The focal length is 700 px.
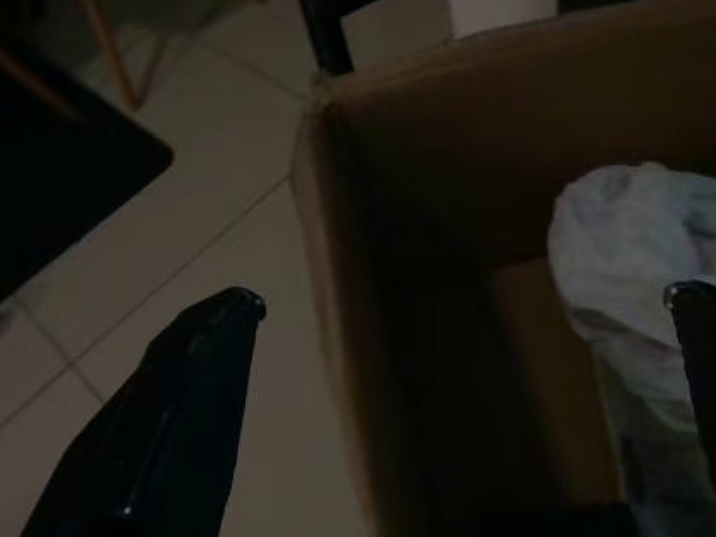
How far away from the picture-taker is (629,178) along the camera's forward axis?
34.4 centimetres

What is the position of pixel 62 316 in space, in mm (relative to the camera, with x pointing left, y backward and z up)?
(419, -1042, -66)

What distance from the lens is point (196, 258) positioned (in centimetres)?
103.9

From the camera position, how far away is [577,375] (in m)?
0.40

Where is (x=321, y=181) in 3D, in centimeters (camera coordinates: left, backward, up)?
(1.4, -28.1, 3.5)

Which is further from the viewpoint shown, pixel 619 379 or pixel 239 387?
pixel 619 379

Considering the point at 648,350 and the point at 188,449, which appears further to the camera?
the point at 648,350

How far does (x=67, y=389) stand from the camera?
3.216 feet

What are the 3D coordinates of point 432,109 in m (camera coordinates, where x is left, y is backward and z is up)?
(-0.037, -0.338, 0.078)

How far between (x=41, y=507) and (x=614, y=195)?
1.019ft

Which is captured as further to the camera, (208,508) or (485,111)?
(485,111)

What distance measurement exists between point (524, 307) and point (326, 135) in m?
0.17

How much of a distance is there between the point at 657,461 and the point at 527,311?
0.365ft

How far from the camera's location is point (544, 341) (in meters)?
0.41

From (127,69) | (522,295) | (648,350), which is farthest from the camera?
(127,69)

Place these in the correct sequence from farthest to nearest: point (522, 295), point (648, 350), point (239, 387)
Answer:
point (522, 295) → point (648, 350) → point (239, 387)

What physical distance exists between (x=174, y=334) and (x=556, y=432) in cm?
33.1

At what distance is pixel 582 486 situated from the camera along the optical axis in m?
0.37

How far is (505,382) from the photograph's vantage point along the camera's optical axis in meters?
0.40

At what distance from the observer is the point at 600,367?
37.8 centimetres

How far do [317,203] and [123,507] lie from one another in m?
0.21

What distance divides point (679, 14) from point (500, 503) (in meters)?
0.26

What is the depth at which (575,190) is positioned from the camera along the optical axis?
0.35m
